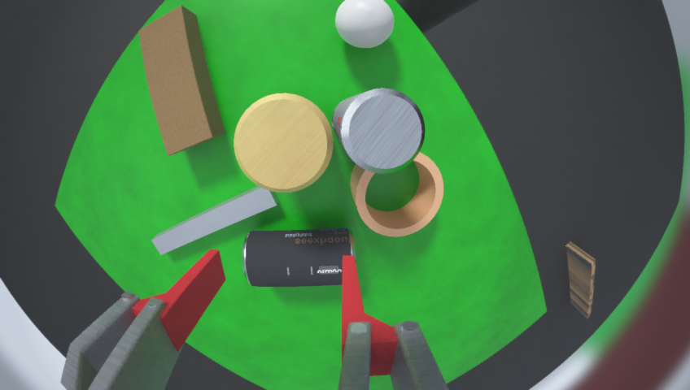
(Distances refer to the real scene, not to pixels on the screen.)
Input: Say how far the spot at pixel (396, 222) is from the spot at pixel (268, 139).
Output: 18.1 centimetres
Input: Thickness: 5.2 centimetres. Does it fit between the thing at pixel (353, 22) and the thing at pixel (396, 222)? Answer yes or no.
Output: yes
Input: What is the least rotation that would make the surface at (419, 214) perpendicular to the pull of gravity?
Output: 90 degrees
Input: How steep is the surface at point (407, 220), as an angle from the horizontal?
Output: 90 degrees
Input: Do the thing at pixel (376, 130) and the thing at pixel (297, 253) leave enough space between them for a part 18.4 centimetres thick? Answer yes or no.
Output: no
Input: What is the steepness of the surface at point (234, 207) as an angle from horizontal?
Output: 0 degrees
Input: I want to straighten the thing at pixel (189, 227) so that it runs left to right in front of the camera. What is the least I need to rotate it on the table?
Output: 21 degrees
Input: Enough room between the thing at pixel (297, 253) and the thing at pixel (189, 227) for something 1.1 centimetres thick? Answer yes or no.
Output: yes
